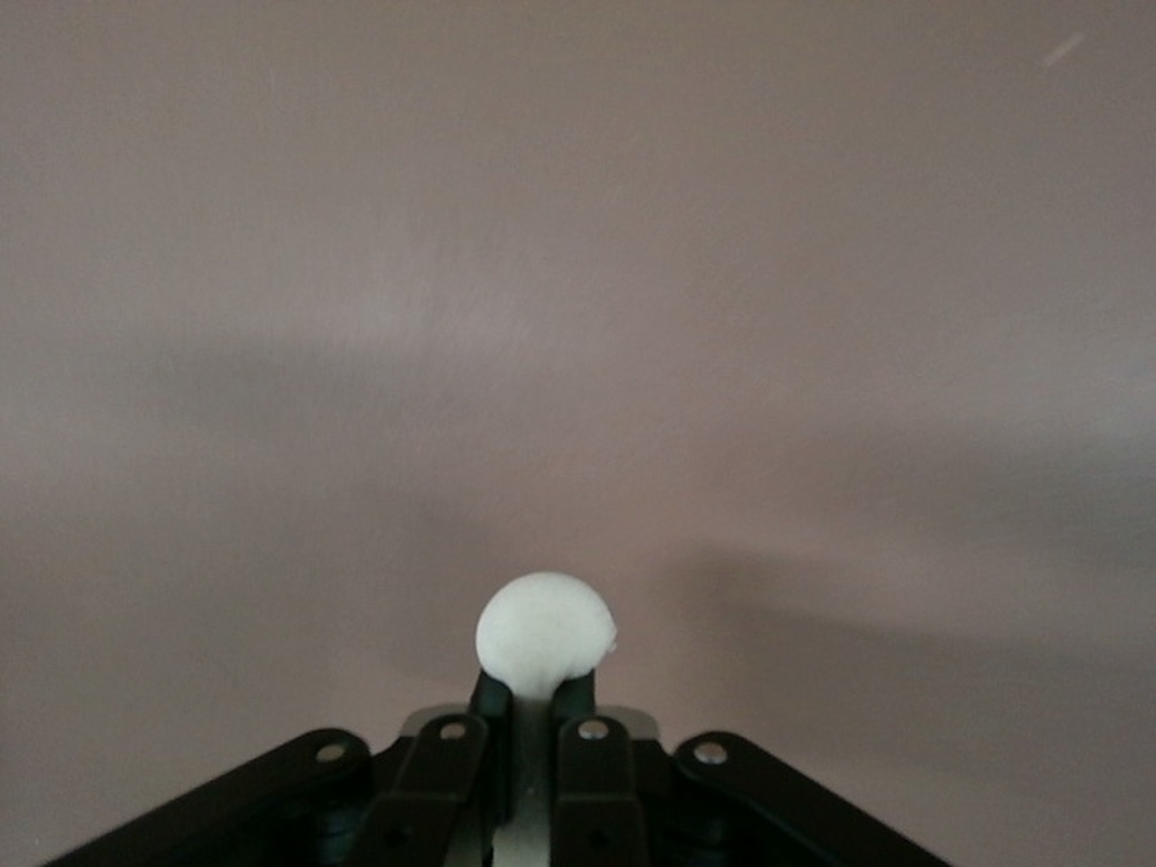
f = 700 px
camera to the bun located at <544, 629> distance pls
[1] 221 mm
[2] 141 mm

2

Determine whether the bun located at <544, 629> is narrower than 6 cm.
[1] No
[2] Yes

2

